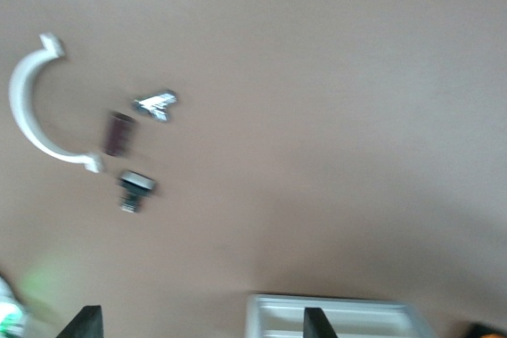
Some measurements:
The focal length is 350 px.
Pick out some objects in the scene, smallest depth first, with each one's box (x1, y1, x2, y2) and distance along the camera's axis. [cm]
- white curved plastic part: [9, 33, 103, 173]; 49.1 cm
- shiny silver metal part: [133, 90, 177, 122]; 49.6 cm
- black metal connector: [119, 171, 156, 212]; 53.3 cm

